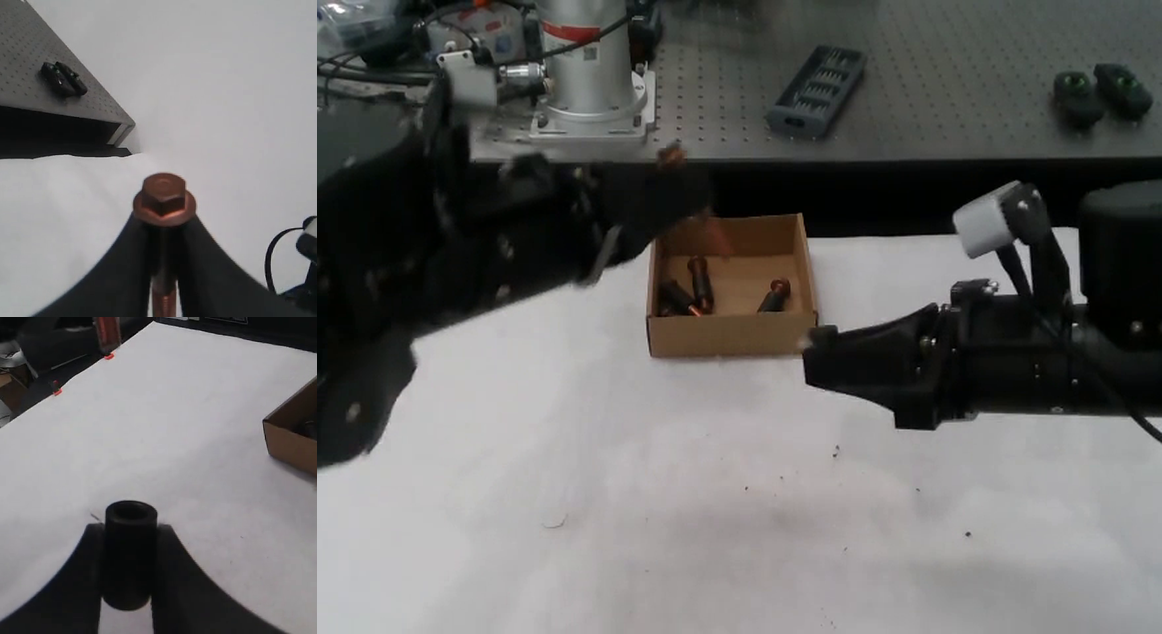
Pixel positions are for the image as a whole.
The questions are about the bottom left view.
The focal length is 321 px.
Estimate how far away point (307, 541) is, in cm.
27.0
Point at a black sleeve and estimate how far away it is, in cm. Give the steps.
Pixel: (129, 558)
Edges: (125, 610), (133, 500)
Span in the image = √((133 − 125)² + (610 − 500)²) = 110 px
Real span ≈ 3.5 cm
Distance from the camera = focal length × real span ÷ span in the image = 321 × 3.5 ÷ 110 = 10.2 cm
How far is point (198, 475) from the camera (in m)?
0.367
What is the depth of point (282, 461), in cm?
33.5
